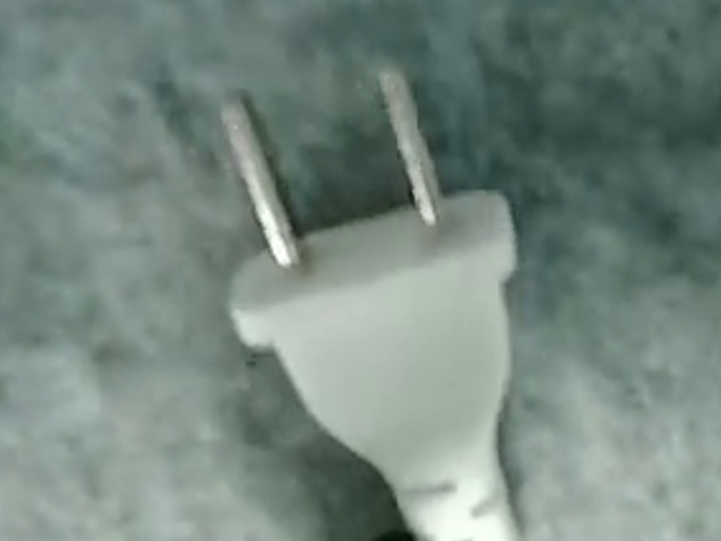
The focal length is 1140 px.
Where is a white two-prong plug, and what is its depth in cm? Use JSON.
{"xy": [383, 317], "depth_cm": 9.7}
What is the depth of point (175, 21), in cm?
9.6
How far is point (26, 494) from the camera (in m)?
0.111
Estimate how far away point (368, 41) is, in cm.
9.8
